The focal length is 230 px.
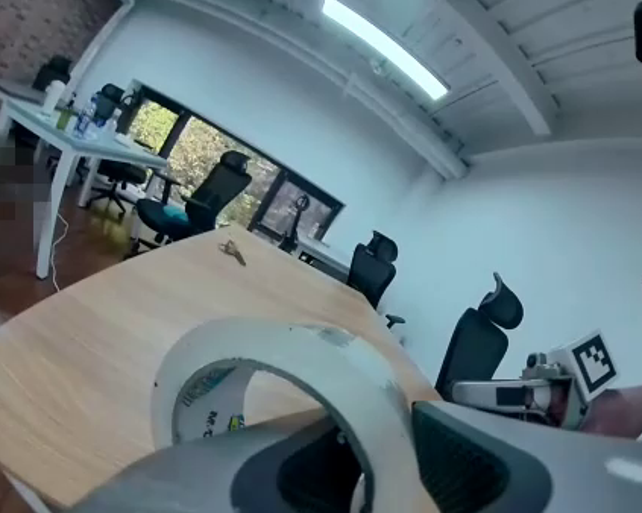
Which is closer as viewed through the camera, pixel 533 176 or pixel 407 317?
pixel 533 176

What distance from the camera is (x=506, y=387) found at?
165 mm

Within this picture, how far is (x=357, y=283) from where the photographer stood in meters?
1.763

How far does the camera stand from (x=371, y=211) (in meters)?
3.027

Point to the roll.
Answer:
(273, 342)

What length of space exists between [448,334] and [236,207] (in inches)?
114.17

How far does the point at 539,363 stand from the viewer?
185 mm

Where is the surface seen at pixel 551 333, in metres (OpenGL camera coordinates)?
(1.221, -0.391, -0.793)

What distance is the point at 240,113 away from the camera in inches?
106.11

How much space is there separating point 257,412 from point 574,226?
1.772 m

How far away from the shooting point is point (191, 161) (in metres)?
2.900

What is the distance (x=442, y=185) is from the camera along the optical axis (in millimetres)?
2530

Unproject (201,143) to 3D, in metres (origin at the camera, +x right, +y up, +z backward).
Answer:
(-1.585, 1.460, -2.853)

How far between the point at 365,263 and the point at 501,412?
62.23 inches

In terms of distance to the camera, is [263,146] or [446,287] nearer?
[446,287]

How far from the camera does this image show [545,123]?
1.118 m

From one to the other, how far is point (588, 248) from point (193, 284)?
176.3 cm
